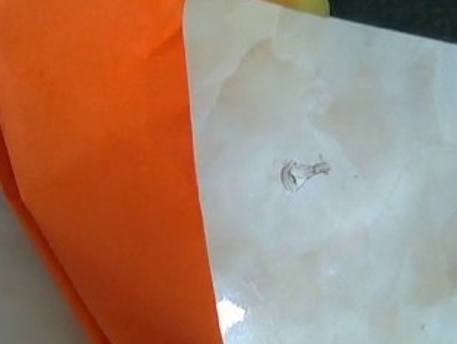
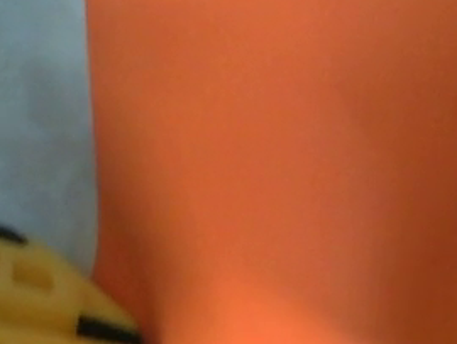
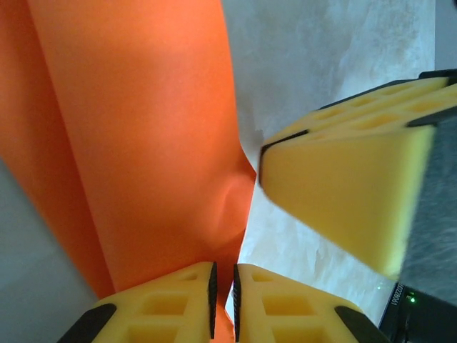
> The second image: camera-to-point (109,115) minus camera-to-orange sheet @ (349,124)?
Roughly 3.7cm farther from the camera.
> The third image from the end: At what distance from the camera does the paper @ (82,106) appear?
I'd estimate 10.2cm.
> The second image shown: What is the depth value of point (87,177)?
It's roughly 16.2cm from the lens.
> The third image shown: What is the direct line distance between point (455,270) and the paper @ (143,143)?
About 8.4cm.
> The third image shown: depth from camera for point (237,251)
Estimated at 11.6cm.
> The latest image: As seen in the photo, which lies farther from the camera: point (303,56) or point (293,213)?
The more distant is point (303,56).
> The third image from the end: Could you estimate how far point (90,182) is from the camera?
10.2cm.
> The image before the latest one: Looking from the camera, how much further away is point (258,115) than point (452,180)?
About 2.2cm.
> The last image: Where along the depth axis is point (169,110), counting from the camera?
8.8cm.
